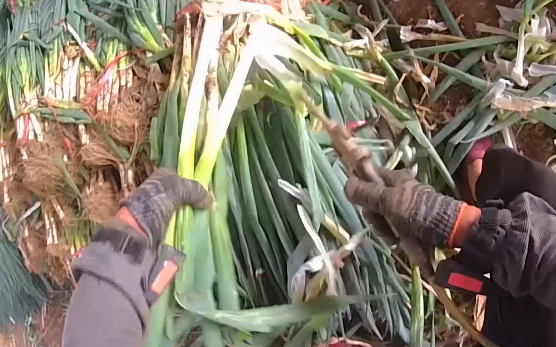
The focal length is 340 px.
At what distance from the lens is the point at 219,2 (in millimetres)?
465

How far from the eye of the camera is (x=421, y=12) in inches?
32.01

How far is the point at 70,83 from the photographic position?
96.5 cm

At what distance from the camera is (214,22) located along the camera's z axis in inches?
18.78

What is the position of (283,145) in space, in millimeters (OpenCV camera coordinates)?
(11, -57, 695)

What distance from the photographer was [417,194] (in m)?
0.327

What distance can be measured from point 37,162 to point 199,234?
78.1cm

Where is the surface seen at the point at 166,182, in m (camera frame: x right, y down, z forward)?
(-0.129, 0.008, 0.380)

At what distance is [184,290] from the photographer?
1.288ft

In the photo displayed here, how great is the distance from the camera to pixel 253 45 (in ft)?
1.656

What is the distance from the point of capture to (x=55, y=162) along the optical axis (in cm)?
90.7

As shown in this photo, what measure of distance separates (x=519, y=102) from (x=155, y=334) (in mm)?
825

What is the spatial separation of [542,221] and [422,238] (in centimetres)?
13.3

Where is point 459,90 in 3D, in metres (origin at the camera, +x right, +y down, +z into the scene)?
(0.447, -0.218, 0.753)

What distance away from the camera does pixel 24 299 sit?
160.5 cm
